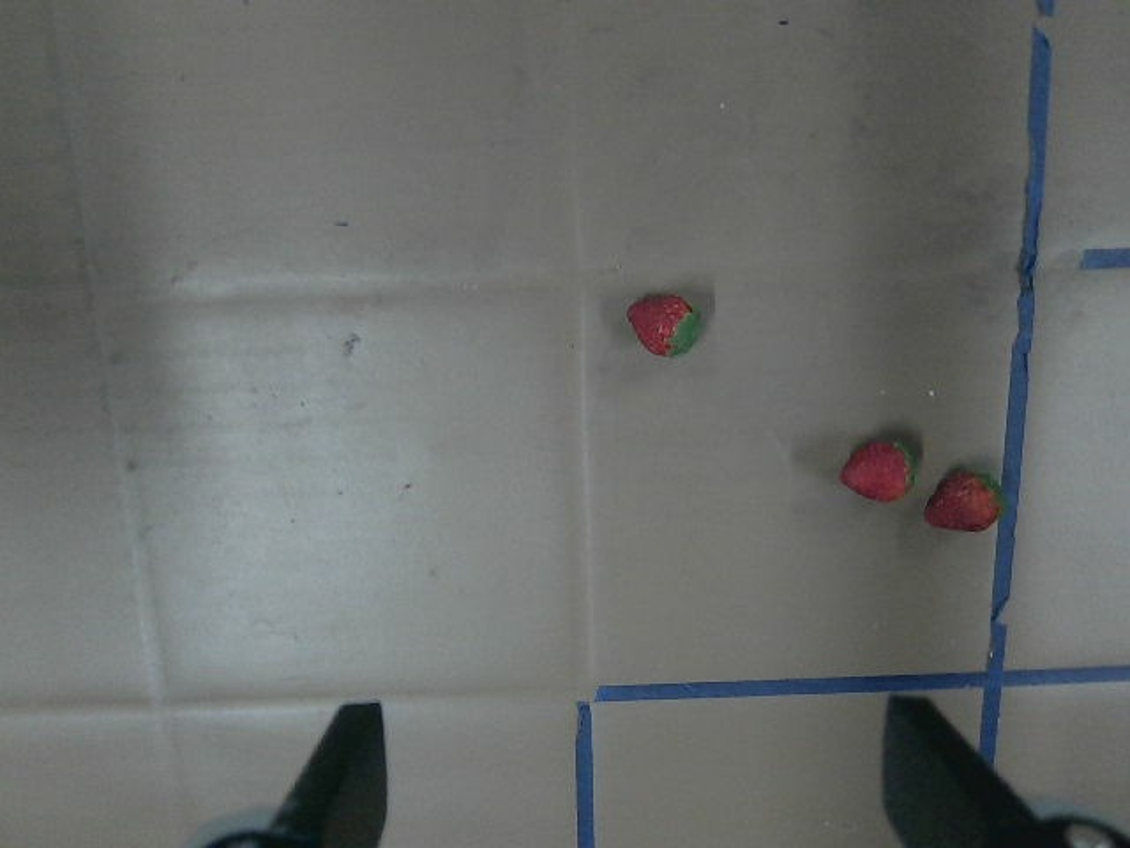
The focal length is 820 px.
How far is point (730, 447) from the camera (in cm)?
44.8
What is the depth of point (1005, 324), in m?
0.434
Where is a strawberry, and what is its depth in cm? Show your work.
Position in the image: (966, 502)
Edges: (962, 530), (969, 472)
Span in the image = sqrt((969 - 962)^2 + (530 - 472)^2) = 58 px
Real span ≈ 3.2 cm
Depth = focal length * real span / span in the image = 820 * 3.2 / 58 = 45.2 cm
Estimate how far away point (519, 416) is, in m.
0.443
